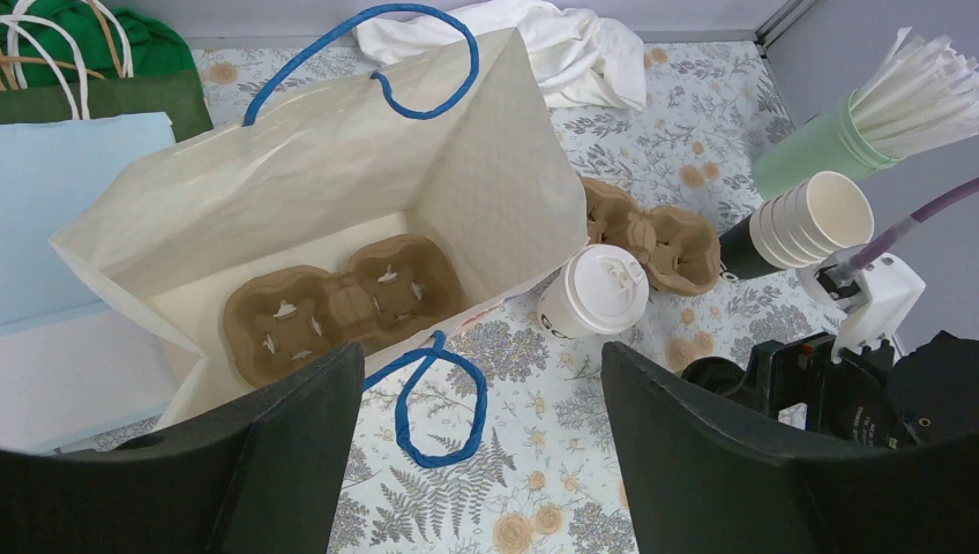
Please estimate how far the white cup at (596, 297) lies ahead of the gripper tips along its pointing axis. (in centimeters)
20.8

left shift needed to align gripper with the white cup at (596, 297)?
nope

